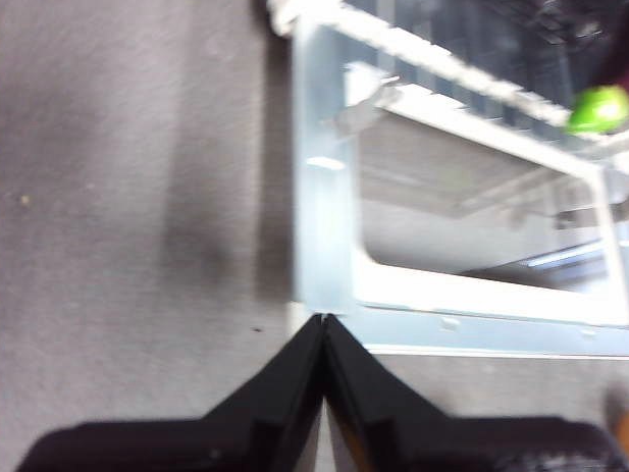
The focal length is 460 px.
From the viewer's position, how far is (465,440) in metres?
0.053

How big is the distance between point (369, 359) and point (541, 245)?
0.311 metres

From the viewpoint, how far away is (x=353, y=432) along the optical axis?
82mm

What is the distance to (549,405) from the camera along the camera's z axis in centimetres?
32.6

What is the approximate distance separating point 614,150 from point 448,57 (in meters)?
0.199

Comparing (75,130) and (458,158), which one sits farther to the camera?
(458,158)

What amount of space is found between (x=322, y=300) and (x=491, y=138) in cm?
17.3

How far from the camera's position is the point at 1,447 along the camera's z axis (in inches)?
6.66

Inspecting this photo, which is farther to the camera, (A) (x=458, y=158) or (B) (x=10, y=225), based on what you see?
(A) (x=458, y=158)

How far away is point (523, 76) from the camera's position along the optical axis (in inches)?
13.58

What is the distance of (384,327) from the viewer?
209mm

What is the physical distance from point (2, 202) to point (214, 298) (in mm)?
94

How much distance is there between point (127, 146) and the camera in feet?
0.708

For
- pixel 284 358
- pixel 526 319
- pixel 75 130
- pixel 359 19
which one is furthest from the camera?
pixel 526 319

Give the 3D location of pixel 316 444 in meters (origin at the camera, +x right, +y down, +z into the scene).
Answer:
(0.001, 0.050, 0.111)

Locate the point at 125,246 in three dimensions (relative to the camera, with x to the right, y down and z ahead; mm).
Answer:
(-83, 4, 206)

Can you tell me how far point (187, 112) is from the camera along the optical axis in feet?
0.769
